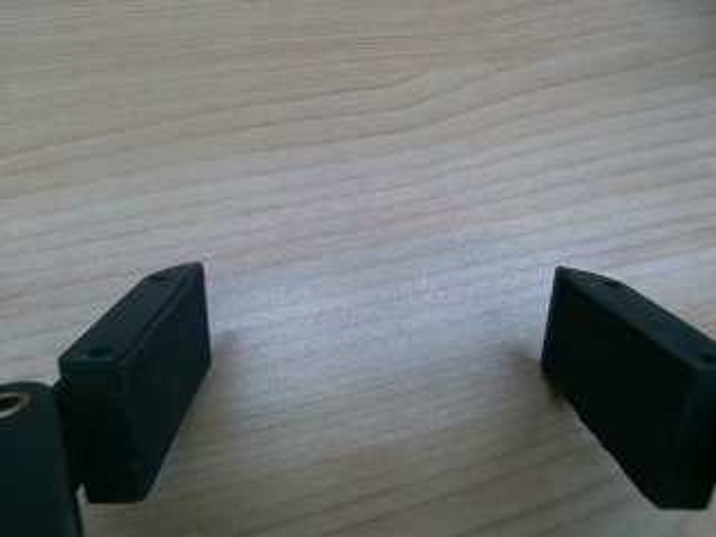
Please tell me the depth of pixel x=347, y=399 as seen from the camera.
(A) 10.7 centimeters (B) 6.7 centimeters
A
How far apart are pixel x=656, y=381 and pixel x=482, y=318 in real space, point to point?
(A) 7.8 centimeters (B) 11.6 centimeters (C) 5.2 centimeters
C
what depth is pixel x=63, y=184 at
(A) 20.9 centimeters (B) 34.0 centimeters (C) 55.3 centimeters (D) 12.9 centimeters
D
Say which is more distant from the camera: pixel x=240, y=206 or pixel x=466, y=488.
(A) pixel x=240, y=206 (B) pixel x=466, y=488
A
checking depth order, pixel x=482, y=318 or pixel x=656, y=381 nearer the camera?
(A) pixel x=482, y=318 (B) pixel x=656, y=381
B
